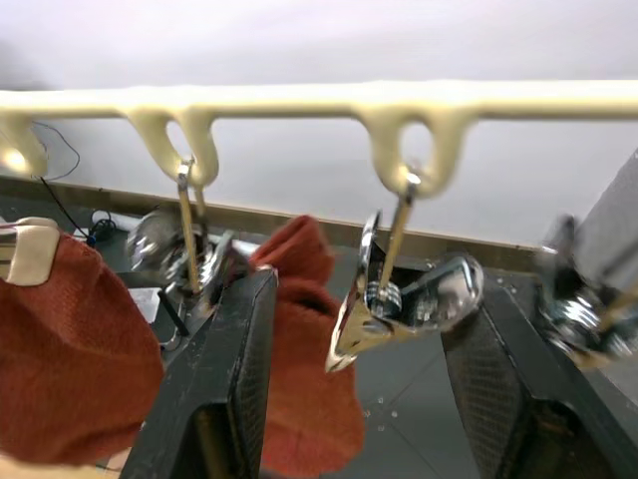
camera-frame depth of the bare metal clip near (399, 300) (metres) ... 0.09
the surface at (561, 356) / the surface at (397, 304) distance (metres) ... 0.03
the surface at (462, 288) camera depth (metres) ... 0.08
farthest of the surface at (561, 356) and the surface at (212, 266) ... surface at (212, 266)
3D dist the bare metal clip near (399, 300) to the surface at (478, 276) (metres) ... 0.02
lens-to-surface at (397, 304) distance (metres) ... 0.09
